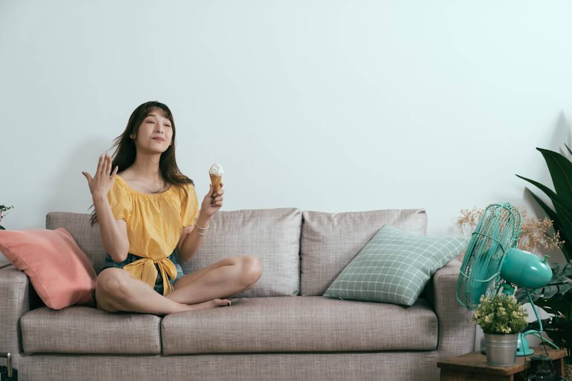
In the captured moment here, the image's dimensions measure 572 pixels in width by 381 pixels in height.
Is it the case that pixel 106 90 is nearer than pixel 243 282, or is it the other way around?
pixel 243 282

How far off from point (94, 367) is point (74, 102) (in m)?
1.59

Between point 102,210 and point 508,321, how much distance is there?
5.27 ft

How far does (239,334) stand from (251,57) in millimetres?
1624

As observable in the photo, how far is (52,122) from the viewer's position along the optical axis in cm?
325

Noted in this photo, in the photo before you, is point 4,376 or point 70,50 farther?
point 70,50

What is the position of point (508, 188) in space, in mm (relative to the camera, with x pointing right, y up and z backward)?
(1214, 11, -3158)

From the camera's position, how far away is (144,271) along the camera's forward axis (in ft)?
8.27

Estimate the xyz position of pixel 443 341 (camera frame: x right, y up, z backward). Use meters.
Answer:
(0.61, -0.58, -2.24)

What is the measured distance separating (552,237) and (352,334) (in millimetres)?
1526

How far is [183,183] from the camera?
2.77 meters

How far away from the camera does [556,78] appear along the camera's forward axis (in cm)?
316

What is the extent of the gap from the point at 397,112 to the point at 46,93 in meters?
1.96

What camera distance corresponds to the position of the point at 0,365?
91.9 inches

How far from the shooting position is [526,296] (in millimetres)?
2236

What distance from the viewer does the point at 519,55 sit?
3.18 metres

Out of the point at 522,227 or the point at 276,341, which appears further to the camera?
the point at 522,227

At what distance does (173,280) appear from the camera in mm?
2633

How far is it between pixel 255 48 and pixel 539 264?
1894mm

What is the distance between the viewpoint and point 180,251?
275 centimetres

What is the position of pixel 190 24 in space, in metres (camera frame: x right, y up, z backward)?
(-0.54, 0.93, -3.24)
